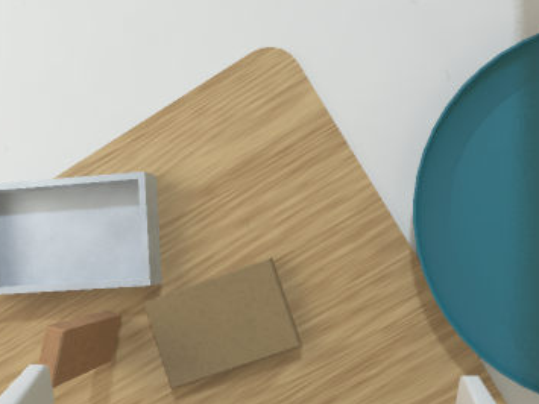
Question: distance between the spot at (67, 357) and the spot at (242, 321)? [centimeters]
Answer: about 8.0 cm

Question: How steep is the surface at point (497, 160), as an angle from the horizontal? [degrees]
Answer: about 0°

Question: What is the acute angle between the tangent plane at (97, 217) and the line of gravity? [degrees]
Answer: about 90°

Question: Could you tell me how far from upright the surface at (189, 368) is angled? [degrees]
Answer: about 90°

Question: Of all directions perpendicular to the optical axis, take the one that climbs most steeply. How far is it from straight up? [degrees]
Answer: about 80°

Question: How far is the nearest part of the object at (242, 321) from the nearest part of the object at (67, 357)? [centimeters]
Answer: about 1.6 cm

